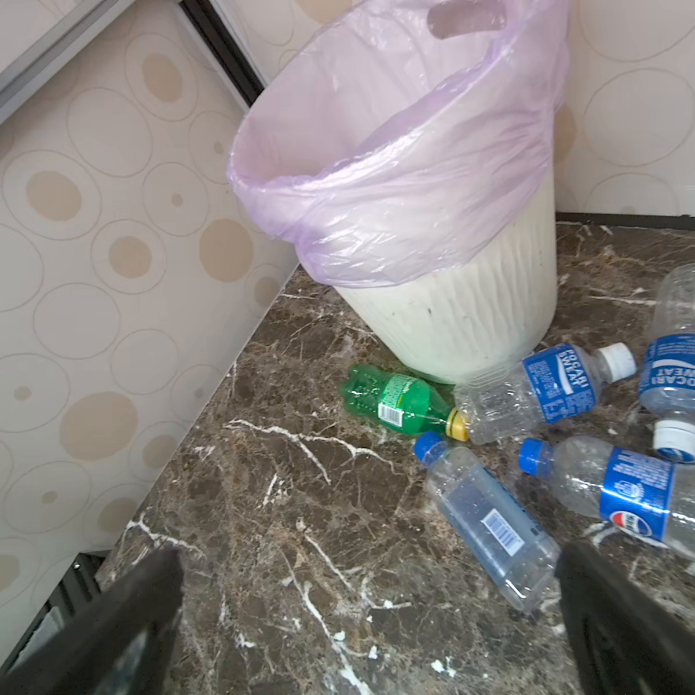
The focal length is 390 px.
> Would the Pepsi bottle at <644, 499> lead if the Pepsi bottle at <644, 499> and the green bottle at <386, 403> got reeled in toward the camera together?
yes
> Which side edge of the frame is the Pepsi bottle at <644, 499> closest to: left or right?
right
> Switching this landscape shot to portrait by rotating it 90 degrees to the left, is the Pepsi bottle at <644, 499> above or below the flat bottle at <487, 522>?
above
> With pixel rows counted downward from the top edge, which has the larger row number, the flat bottle at <487, 522> or the green bottle at <386, 403>?
the flat bottle
> Suppose a depth sensor's output is colored so far things are bright and near things are dark. Which of the Pepsi bottle at <644, 499> or the green bottle at <386, 403> shows up brighter?
the green bottle
